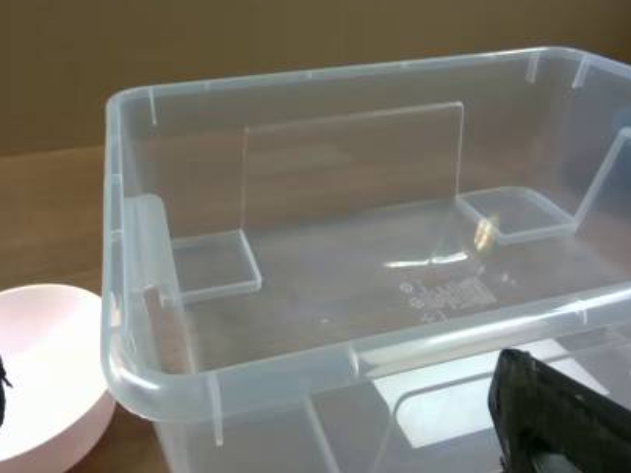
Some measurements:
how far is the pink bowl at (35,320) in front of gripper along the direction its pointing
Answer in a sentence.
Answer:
That'd be 6.8 in.
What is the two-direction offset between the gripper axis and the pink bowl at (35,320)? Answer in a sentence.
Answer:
Move the gripper 5.2 in to the left and 5.3 in down.
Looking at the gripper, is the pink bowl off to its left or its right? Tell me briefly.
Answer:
Left.
